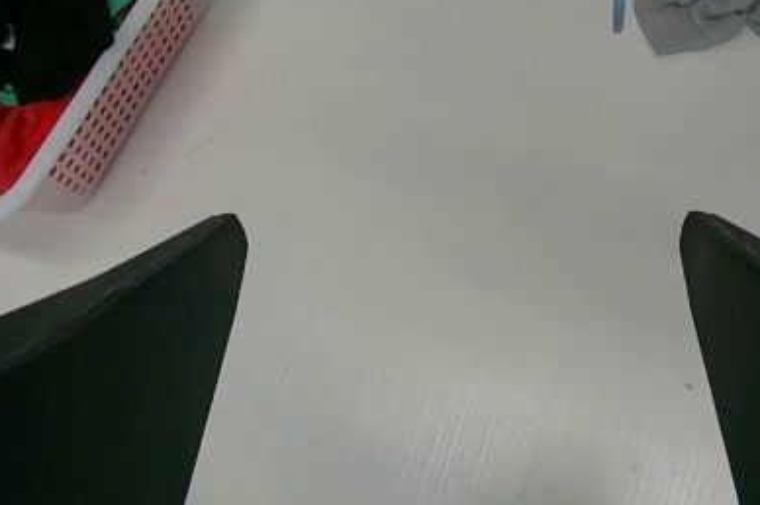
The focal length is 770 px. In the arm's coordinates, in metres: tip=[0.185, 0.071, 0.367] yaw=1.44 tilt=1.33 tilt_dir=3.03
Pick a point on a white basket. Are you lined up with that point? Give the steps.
White basket: pixel (69, 163)
Where the gripper would land, going straight down: (521, 419)
Gap right in the picture ≈ -0.290 m
Gap up in the picture ≈ 0.156 m
Picture right, in the arm's axes = (cos(yaw), sin(yaw)) = (cos(1.44), sin(1.44)) = (0.130, 0.991)
Picture up, in the arm's axes = (-sin(yaw), cos(yaw)) = (-0.991, 0.130)
Move = gap right × picture right + gap up × picture up = -0.290 × (0.130, 0.991) + 0.156 × (-0.991, 0.130) = (-0.192, -0.267) m
New position = tip + move = (0.185, 0.071) + (-0.192, -0.267) = (-0.007, -0.196) m
Length of the move = √((-0.192)² + (-0.267)²) = 0.329 m
Lined up (within 0.02 m)? 0.329 ≥ 0.02, so no
